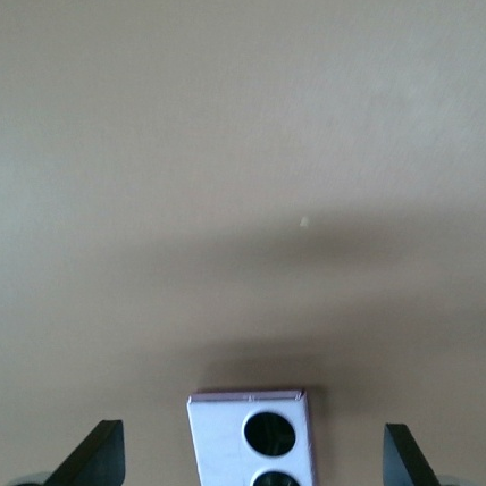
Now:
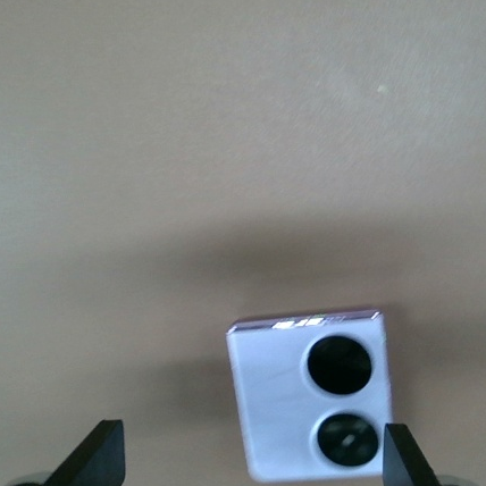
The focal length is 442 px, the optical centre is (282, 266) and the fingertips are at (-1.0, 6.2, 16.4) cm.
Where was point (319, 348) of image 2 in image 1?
[254, 419]
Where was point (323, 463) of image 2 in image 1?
out of view
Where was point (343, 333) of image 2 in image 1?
[272, 410]
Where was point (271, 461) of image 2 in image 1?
out of view
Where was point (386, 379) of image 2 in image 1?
[307, 447]
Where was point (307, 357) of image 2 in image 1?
[245, 427]
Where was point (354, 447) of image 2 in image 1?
out of view
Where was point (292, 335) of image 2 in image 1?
[234, 408]
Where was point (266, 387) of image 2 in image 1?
[215, 447]
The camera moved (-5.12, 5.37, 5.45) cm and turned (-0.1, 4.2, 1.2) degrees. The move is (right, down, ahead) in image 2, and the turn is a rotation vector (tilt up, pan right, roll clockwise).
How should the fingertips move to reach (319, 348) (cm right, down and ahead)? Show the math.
Same point in image 1: (254, 419)
Lens distortion: small
With the camera's turn undone = (254, 419) rotated by (0.1, -4.2, -1.2) degrees = (225, 420)
Parallax in x = 225 - 319 = -94 px
Pixels from centre = 225 - 282 = -57 px
Depth = (focal length · move right - pixels from centre · move ahead) / parallax = (442 · (-5.12) - (-57) · 5.45) / (-94) = (-2263.04 - (-310.65)) / (-94) = -1952.39 / (-94) = 20.8 cm
Right of the camera = (x - centre x) · depth / focal length = (319 - 282) · 20.8 / 442 = 1.7 cm
Down from the camera = (y - centre y) · depth / focal length = (348 - 266) · 20.8 / 442 = 3.9 cm
From the fingertips = (right, down, depth) - fingertips = (1.7, 3.9, 20.8) - (-1.0, 6.2, 16.4) = (2.7, -2.3, 4.4) cm
Between the fingers? no
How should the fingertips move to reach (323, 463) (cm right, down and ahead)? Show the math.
Same point in image 1: out of view, so can't triangulate
Estimated depth ≈ 21.7 cm
Right of the camera = (x - centre x) · depth / focal length = (323 - 282) · 21.7 / 442 = 2.0 cm
Down from the camera = (y - centre y) · depth / focal length = (463 - 266) · 21.7 / 442 = 9.7 cm
From the fingertips = (right, down, depth) - fingertips = (2.0, 9.7, 21.7) - (-1.0, 6.2, 16.4) = (3.0, 3.5, 5.3) cm
Between the fingers? no
